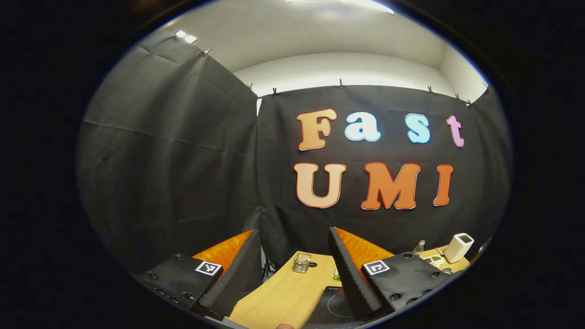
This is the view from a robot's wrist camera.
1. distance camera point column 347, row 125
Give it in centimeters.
about 87.4 cm
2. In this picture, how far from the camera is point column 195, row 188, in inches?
about 21.2 in
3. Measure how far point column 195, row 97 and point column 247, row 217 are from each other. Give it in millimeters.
about 892 mm
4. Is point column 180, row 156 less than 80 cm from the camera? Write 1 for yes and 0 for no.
1
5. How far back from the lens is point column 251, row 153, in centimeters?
about 106.4 cm
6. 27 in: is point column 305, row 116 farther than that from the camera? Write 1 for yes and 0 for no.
1
